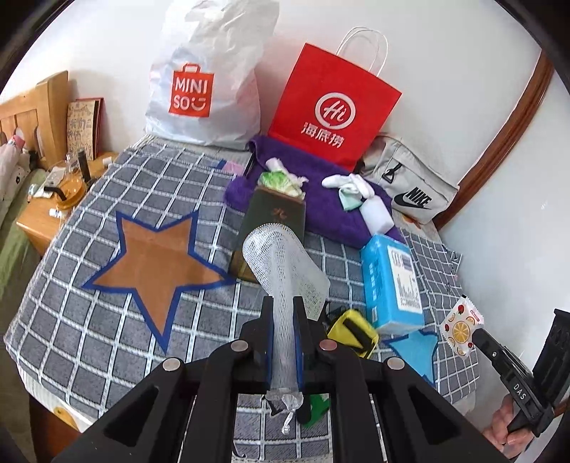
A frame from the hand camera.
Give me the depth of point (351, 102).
Around 36.3 cm.

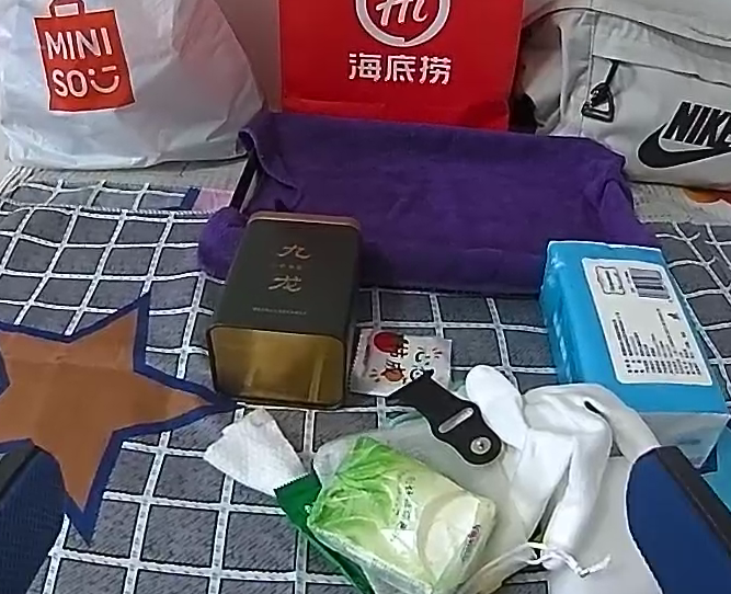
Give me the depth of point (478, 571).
Around 28.8 cm.

